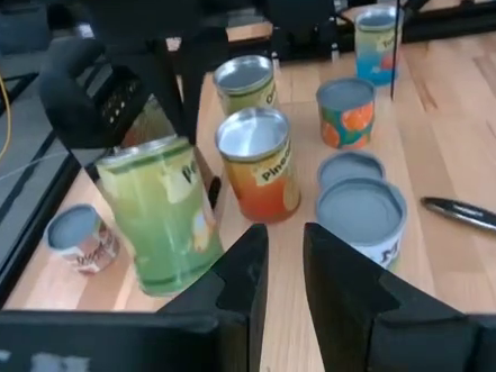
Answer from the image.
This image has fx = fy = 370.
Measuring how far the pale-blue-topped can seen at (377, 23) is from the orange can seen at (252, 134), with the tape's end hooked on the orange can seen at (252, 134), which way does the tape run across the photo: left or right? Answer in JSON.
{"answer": "right"}
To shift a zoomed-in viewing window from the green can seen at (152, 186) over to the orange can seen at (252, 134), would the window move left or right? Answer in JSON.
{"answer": "right"}
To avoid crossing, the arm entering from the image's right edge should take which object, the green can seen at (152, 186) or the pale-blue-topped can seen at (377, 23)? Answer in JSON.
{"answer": "the pale-blue-topped can"}
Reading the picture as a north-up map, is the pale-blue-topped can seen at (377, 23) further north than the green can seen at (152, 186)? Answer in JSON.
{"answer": "yes"}
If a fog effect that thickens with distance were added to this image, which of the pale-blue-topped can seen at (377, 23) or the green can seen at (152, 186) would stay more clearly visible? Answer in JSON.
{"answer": "the green can"}
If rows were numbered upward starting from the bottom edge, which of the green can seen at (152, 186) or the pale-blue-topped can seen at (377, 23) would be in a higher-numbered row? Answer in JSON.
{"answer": "the pale-blue-topped can"}
